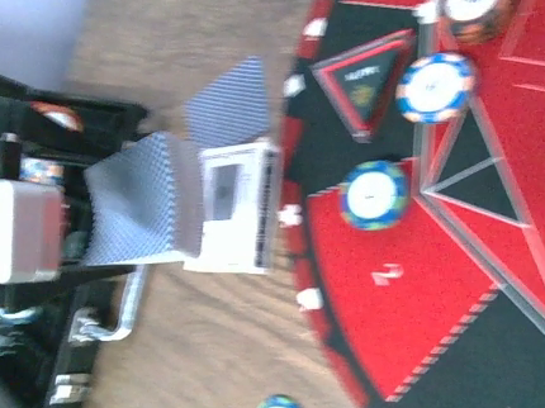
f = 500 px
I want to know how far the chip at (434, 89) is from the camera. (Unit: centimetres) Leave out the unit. 27.1
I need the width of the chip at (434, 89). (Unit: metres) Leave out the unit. 0.044
